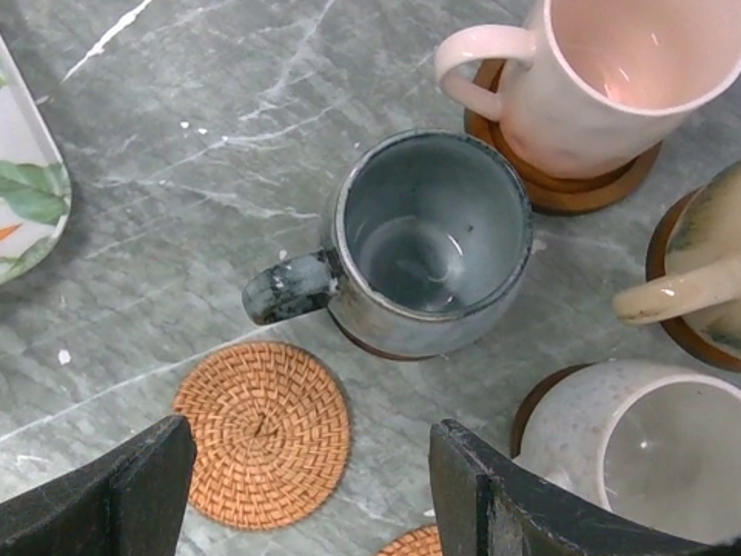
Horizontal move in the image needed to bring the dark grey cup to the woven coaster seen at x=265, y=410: left.
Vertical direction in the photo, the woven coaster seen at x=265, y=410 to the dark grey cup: up.
